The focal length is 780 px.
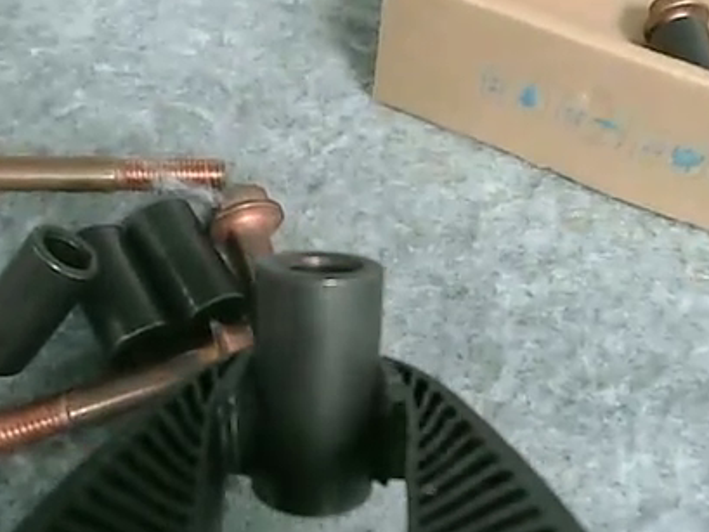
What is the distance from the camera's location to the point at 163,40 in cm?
24.7

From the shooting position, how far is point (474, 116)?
22.5 centimetres

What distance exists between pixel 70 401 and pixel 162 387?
20mm

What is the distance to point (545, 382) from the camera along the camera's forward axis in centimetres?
19.5

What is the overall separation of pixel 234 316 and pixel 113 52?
10.6 cm

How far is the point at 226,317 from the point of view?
0.624 feet

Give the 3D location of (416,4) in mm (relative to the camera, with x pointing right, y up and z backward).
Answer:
(16, 68, -201)

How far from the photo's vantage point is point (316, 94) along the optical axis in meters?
0.240

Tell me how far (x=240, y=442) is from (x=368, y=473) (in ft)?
0.068

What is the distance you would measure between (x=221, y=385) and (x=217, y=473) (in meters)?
0.015

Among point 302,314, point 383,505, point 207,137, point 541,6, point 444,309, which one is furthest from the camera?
point 541,6

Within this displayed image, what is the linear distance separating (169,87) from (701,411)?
174 millimetres

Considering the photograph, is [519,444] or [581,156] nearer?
[519,444]

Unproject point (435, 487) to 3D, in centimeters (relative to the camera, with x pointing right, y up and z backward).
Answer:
(1.0, -2.7, -9.7)

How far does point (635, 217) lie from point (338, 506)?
0.143 meters

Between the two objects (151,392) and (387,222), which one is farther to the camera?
(387,222)

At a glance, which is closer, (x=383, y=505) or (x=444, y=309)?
(x=383, y=505)

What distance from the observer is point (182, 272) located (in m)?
0.190

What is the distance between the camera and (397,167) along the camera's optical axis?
8.95 inches

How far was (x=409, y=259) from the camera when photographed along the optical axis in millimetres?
211

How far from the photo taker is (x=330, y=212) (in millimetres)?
218

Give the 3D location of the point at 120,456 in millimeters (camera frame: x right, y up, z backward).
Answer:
(-29, -23, -98)

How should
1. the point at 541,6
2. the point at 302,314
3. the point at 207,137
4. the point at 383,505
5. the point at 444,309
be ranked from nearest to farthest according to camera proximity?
the point at 302,314 → the point at 383,505 → the point at 444,309 → the point at 207,137 → the point at 541,6
